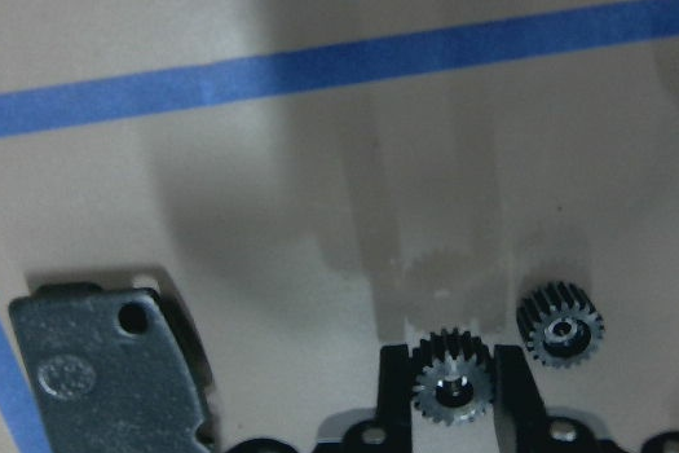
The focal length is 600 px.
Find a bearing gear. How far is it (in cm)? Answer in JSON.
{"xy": [560, 321], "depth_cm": 16.2}
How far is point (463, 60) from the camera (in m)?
0.143
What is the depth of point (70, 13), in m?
0.131
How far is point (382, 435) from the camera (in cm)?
11.2
